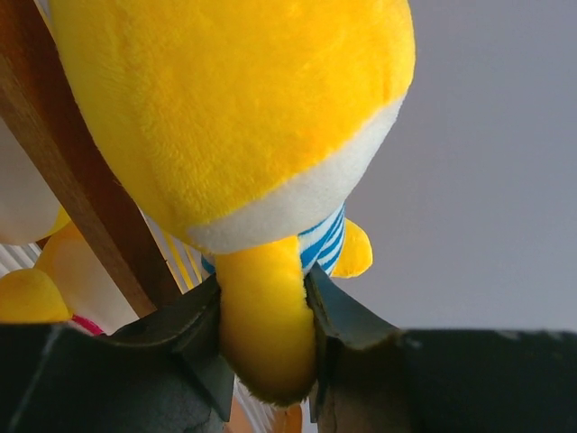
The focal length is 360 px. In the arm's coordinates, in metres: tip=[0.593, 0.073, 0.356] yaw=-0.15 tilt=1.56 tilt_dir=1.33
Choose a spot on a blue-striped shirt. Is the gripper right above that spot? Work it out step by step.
Blue-striped shirt: at (321, 243)
Where the gripper would land: (30, 273)
Offset right in the image ≈ -0.022 m, after correcting for the viewing angle (in raw pixels, the point is right of the landing spot)
Offset up in the image ≈ -0.005 m, after correcting for the viewing angle (in raw pixels, the point is above the landing spot)
Image right, in the arm's axes = (cos(yaw), sin(yaw)) = (cos(-0.15), sin(-0.15)) = (0.989, -0.149)
Image up, in the arm's axes = (-sin(yaw), cos(yaw)) = (0.149, 0.989)
Move = offset right × image right + offset up × image up = -0.022 × (0.989, -0.149) + (-0.005) × (0.149, 0.989) = (-0.023, -0.002) m
Target = tip + move = (0.593, 0.073) + (-0.023, -0.002) = (0.570, 0.071) m
Distance to move = √((-0.023)² + (-0.002)²) = 0.023 m
Lined up (within 0.02 m)? 0.023 ≥ 0.02, so no
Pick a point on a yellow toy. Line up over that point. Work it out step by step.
Yellow toy: at (239, 115)
Where the gripper would land: (30, 273)
Offset right in the image ≈ -0.081 m, after correcting for the viewing angle (in raw pixels, the point is right of the landing spot)
Offset up in the image ≈ -0.006 m, after correcting for the viewing angle (in raw pixels, the point is above the landing spot)
Image right, in the arm's axes = (cos(yaw), sin(yaw)) = (cos(-0.15), sin(-0.15)) = (0.989, -0.149)
Image up, in the arm's axes = (-sin(yaw), cos(yaw)) = (0.149, 0.989)
Move = offset right × image right + offset up × image up = -0.081 × (0.989, -0.149) + (-0.006) × (0.149, 0.989) = (-0.081, 0.006) m
Target = tip + move = (0.593, 0.073) + (-0.081, 0.006) = (0.512, 0.079) m
Distance to move = √((-0.081)² + 0.006²) = 0.081 m
Lined up before the move (within 0.02 m)? 0.081 ≥ 0.02, so no
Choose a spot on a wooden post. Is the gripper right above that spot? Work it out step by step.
Wooden post: at (39, 110)
Where the gripper would land: (30, 273)
Offset right in the image ≈ -0.089 m, after correcting for the viewing angle (in raw pixels, the point is right of the landing spot)
Offset up in the image ≈ -0.006 m, after correcting for the viewing angle (in raw pixels, the point is above the landing spot)
Image right, in the arm's axes = (cos(yaw), sin(yaw)) = (cos(-0.15), sin(-0.15)) = (0.989, -0.149)
Image up, in the arm's axes = (-sin(yaw), cos(yaw)) = (0.149, 0.989)
Move = offset right × image right + offset up × image up = -0.089 × (0.989, -0.149) + (-0.006) × (0.149, 0.989) = (-0.089, 0.007) m
Target = tip + move = (0.593, 0.073) + (-0.089, 0.007) = (0.504, 0.080) m
Distance to move = √((-0.089)² + 0.007²) = 0.089 m
Lined up (within 0.02 m)? 0.089 ≥ 0.02, so no
